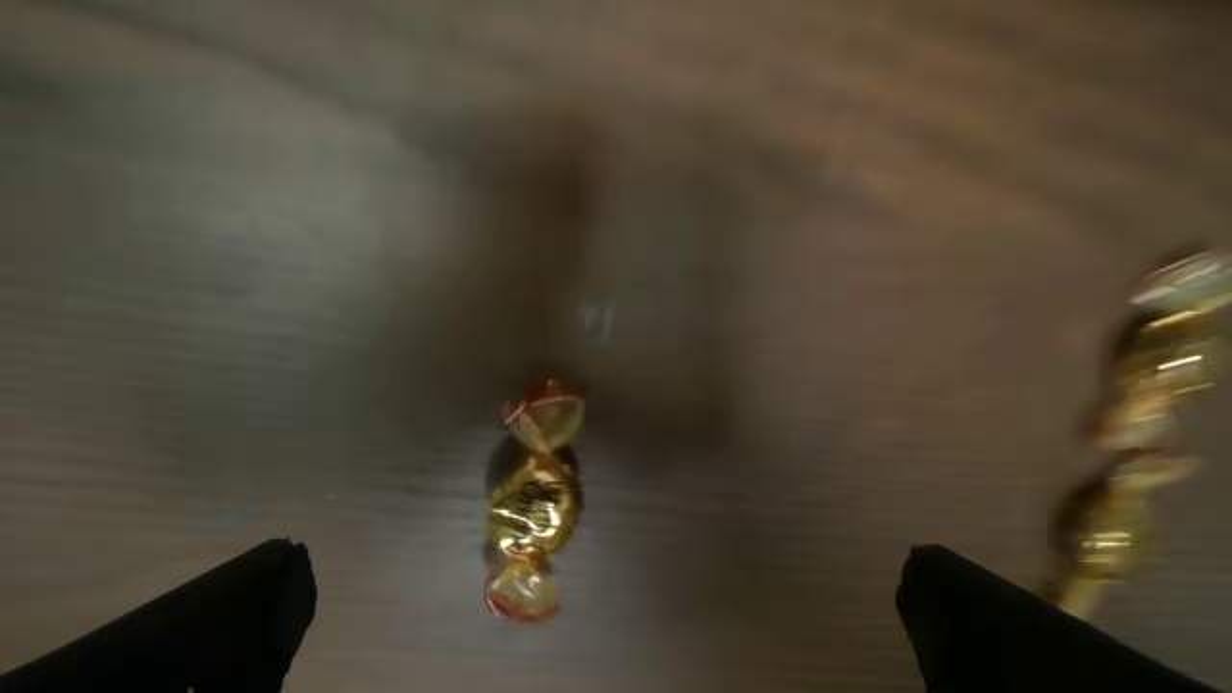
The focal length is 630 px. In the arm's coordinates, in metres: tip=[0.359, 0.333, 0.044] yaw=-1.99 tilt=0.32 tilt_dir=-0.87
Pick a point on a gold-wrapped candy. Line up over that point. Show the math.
Gold-wrapped candy: pixel (530, 505)
Spot straight below the gripper: (582, 426)
Error right in the picture: about -0.013 m
Error up in the picture: about -0.016 m
Picture right, in the arm's axes = (cos(yaw), sin(yaw)) = (cos(-1.99), sin(-1.99)) = (-0.407, -0.913)
Picture up, in the arm's axes = (-sin(yaw), cos(yaw)) = (0.913, -0.407)
Move = error right * picture right + error up * picture up = -0.013 * (-0.407, -0.913) + (-0.016) * (0.913, -0.407) = (-0.009, 0.018) m
New position = tip + move = (0.359, 0.333) + (-0.009, 0.018) = (0.350, 0.351) m
Length of the move = sqrt((-0.009)^2 + 0.018^2) = 0.02012 m
Lined up before the move (within 0.02 m)? 0.02012 >= 0.02, so no
